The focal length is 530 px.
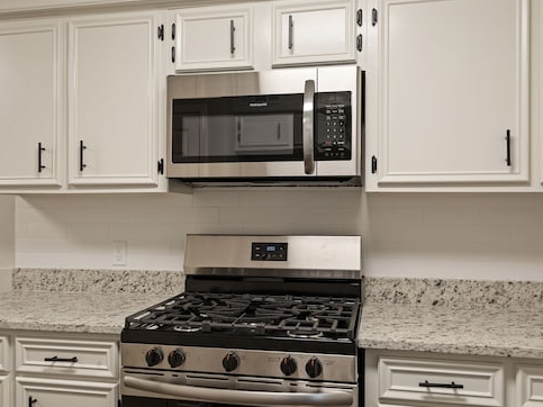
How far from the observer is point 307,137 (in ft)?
6.58

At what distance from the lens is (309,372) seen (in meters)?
1.66

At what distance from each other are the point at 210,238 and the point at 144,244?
37 cm

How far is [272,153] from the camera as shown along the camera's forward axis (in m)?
2.09

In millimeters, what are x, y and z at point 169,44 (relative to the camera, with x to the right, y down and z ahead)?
(-425, -661, 2198)

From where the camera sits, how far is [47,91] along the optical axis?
2.30 m

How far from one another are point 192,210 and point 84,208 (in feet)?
1.84

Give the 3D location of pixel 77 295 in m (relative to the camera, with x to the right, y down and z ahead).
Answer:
(-0.93, 0.44, 2.53)

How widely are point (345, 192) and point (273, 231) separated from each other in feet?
1.21

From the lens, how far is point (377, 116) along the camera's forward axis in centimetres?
204

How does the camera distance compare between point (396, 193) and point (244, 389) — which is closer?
point (244, 389)

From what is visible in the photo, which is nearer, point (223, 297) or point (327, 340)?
point (327, 340)

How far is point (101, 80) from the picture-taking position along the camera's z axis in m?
2.25

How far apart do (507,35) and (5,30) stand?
2.08 metres

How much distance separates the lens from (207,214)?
2.50 metres

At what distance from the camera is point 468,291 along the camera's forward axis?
7.34 ft

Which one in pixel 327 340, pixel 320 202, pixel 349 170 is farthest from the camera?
pixel 320 202

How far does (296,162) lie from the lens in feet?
6.74

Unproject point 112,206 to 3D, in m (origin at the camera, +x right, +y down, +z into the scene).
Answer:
(-0.78, 0.01, 2.59)

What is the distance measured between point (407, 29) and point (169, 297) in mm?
1555

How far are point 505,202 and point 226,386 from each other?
136 cm

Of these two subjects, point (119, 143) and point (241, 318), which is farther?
point (119, 143)

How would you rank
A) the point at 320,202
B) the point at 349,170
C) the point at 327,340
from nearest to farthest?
the point at 327,340
the point at 349,170
the point at 320,202
